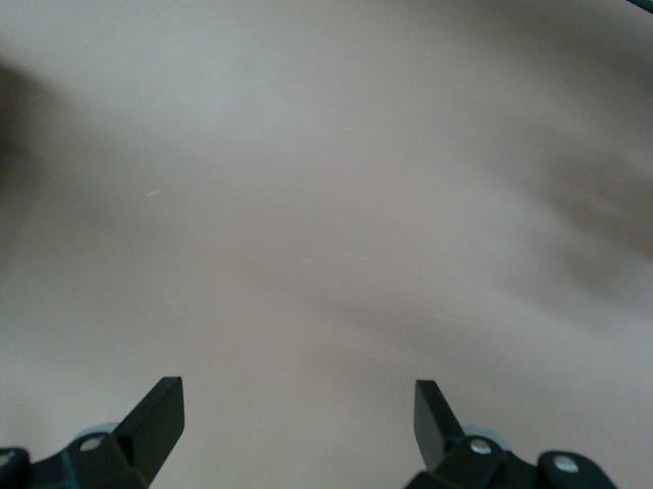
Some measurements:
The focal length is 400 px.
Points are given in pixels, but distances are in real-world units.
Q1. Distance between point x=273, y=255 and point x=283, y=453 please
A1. approx. 292 millimeters

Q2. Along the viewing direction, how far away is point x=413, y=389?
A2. approx. 546 millimeters

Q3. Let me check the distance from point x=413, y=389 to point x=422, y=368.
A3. approx. 34 millimeters

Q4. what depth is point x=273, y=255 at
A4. approx. 523 millimeters

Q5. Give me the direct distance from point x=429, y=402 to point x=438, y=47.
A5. approx. 469 millimeters

